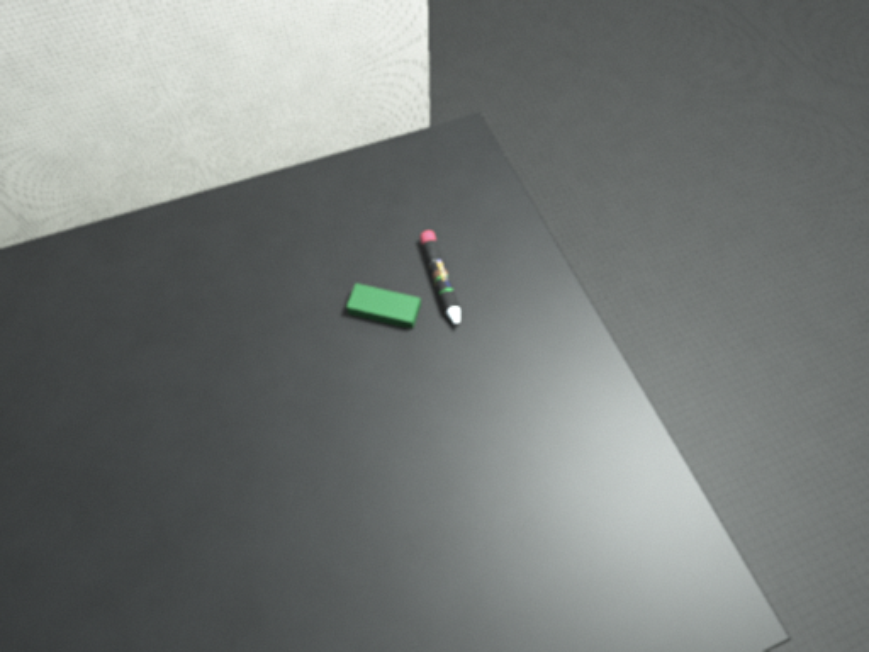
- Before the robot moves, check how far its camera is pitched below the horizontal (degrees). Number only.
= 62
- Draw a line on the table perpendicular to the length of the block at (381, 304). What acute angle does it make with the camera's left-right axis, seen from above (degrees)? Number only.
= 74
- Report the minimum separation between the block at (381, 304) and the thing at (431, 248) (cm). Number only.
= 2.5
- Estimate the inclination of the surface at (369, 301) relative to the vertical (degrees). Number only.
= 89
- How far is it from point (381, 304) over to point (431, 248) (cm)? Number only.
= 10.2
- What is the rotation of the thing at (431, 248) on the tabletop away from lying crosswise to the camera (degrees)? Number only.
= 74
